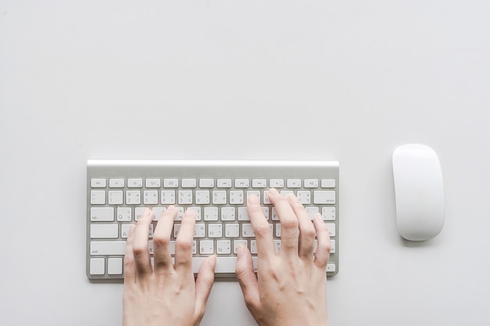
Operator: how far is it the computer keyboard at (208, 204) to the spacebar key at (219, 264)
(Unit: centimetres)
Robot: I'd say 7.0 cm.
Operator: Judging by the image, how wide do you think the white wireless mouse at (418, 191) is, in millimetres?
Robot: 54 mm or so.
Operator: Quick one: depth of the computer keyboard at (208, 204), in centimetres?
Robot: The camera is 52.6 cm from the computer keyboard at (208, 204).
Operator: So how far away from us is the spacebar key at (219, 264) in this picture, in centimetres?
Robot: Maybe 52.4 cm.
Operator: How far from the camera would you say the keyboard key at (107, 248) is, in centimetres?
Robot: About 52.2 cm.
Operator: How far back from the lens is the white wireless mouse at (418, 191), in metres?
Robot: The white wireless mouse at (418, 191) sits about 0.519 m away.
